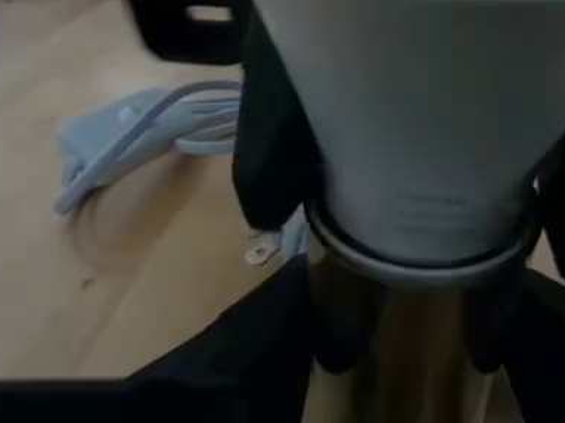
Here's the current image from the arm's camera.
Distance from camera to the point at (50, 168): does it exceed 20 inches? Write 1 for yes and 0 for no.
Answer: 0
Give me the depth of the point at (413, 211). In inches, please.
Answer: 2.3 inches
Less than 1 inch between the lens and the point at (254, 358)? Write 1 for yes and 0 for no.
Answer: 0
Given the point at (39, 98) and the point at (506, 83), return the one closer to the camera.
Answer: the point at (506, 83)
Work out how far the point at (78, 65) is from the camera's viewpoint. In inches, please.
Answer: 11.5 inches
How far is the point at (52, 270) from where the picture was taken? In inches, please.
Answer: 6.7 inches
